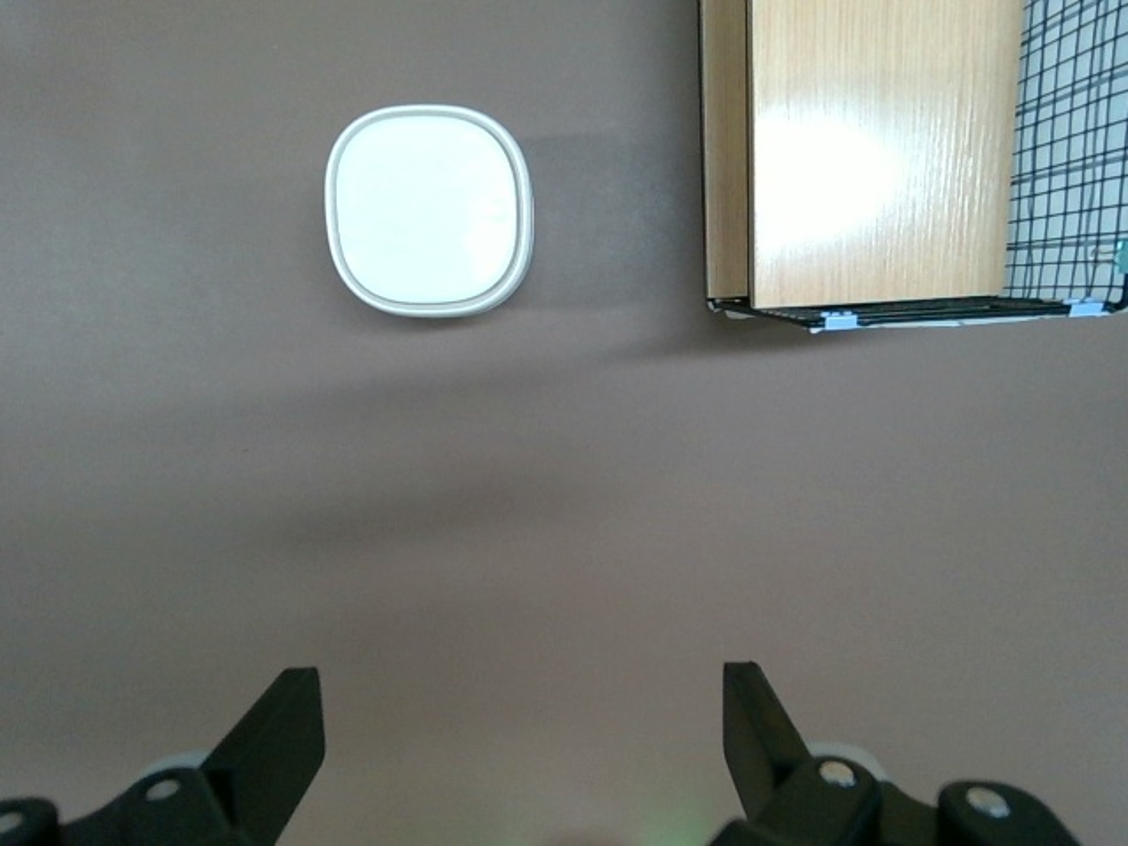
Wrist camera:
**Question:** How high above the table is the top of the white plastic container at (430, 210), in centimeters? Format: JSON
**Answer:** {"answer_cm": 14.2}

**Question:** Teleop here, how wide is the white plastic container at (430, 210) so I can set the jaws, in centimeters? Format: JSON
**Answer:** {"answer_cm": 13.0}

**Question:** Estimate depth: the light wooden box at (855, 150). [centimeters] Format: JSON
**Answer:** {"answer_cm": 39.7}

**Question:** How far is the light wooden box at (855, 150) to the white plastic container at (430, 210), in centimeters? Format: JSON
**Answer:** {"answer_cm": 26.0}

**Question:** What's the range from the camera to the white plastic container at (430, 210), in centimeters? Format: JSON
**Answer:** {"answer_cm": 43.1}

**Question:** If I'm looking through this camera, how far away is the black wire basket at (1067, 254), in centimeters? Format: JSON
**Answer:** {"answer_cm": 36.7}

